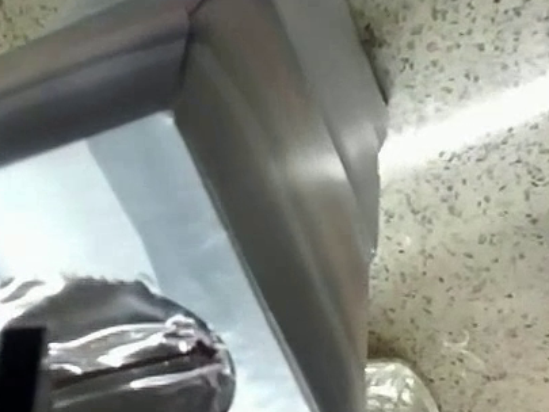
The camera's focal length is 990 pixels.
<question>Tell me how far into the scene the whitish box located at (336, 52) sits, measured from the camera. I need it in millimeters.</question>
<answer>In this image, the depth of the whitish box located at (336, 52) is roughly 391mm.</answer>
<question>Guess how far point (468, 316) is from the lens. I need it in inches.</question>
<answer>Seen from the camera, point (468, 316) lies at a depth of 20.5in.</answer>
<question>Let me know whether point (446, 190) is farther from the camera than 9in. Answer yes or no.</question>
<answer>yes</answer>
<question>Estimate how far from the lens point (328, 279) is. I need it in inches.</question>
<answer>Relative to the camera, point (328, 279) sits at a depth of 10.4in.</answer>
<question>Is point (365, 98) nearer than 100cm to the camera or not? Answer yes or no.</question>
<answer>yes</answer>
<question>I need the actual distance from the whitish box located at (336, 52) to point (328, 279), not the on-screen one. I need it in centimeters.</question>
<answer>A string stretched from the whitish box located at (336, 52) to point (328, 279) would measure 15.0cm.</answer>
